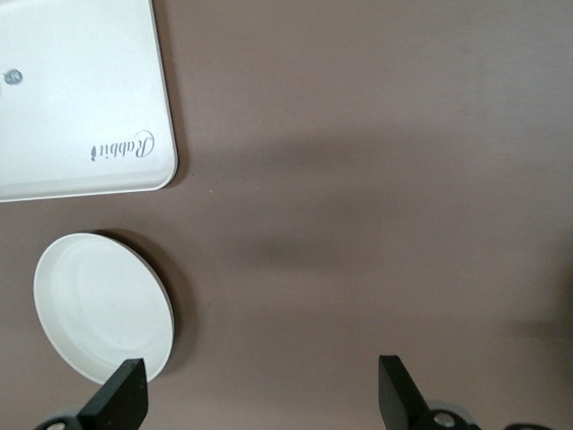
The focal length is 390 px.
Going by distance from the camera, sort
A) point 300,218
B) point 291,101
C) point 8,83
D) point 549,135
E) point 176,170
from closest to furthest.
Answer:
point 549,135, point 291,101, point 300,218, point 176,170, point 8,83

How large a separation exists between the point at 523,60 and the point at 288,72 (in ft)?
0.618

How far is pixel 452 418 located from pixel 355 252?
27.4 centimetres

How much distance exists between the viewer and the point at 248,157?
1.260ft

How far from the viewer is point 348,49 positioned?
33.3 centimetres

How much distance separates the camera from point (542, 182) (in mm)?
313

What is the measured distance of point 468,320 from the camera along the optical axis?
35.6 centimetres

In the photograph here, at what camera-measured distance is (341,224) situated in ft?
1.219

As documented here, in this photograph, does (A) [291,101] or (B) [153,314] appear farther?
(B) [153,314]

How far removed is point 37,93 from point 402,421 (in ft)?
1.610

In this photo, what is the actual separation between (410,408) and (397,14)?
30.3cm

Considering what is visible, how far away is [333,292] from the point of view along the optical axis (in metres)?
0.391

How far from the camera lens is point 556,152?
0.305 metres

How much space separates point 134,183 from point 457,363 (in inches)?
14.82

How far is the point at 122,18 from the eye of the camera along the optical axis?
38.5cm

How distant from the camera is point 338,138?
0.354 m

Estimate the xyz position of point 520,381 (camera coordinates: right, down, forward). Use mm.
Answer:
(216, 153, 355)

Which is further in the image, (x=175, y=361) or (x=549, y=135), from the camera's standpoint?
(x=175, y=361)

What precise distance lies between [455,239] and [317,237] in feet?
0.409

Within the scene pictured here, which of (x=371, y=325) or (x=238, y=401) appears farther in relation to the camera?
(x=238, y=401)

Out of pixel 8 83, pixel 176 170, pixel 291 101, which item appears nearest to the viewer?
pixel 291 101

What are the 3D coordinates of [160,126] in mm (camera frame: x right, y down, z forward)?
(-129, -90, 401)

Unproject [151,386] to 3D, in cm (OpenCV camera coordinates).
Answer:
(-17.2, 22.0, 49.8)
